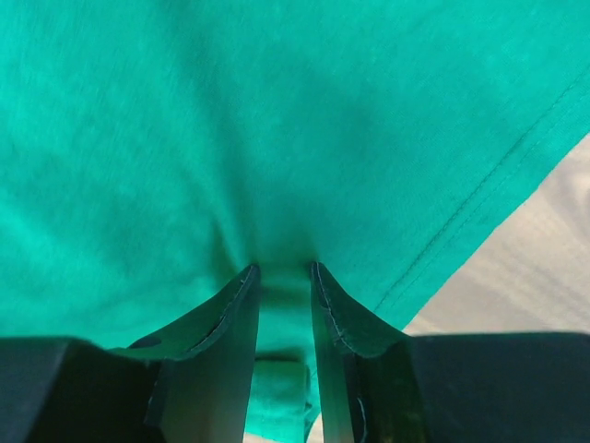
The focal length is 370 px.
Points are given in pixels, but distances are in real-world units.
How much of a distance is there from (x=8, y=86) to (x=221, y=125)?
6.7 centimetres

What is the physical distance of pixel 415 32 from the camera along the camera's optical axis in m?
0.111

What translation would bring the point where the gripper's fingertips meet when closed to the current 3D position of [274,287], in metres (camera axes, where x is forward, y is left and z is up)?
(0.008, 0.005, -0.008)

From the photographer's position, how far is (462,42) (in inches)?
4.45

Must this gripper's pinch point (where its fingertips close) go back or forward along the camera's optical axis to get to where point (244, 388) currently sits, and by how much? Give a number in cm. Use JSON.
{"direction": "back", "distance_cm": 4.2}

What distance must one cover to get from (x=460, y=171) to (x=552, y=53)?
4.5 cm

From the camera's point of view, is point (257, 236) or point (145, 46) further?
point (257, 236)

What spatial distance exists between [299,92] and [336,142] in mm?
21

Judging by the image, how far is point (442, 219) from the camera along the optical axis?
14.5cm

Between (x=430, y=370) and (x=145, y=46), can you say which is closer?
(x=430, y=370)

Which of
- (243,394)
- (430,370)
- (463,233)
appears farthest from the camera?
(463,233)

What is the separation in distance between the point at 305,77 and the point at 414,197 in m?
0.061

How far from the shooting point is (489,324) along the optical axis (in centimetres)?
17.9

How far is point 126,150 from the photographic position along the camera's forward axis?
0.416ft

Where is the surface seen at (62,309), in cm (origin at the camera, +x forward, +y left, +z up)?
(15.6, 10.2, -3.7)

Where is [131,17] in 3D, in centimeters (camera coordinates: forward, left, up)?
(10.7, 4.9, 6.1)

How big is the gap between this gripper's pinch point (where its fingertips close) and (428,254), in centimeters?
6.1

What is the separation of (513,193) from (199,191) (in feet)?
0.396

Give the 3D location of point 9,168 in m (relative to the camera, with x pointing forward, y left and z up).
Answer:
(0.126, 0.101, 0.020)

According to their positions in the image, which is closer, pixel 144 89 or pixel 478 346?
pixel 478 346

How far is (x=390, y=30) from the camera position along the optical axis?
0.362 ft

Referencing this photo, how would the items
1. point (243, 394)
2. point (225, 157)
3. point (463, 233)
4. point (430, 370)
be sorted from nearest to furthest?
point (430, 370) → point (243, 394) → point (225, 157) → point (463, 233)

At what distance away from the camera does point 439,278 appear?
159 mm

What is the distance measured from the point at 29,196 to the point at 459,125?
15.6 centimetres

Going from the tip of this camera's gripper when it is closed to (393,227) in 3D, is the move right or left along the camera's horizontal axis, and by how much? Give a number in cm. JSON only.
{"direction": "right", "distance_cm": 4.4}

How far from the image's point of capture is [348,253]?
151 millimetres

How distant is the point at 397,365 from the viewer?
34mm
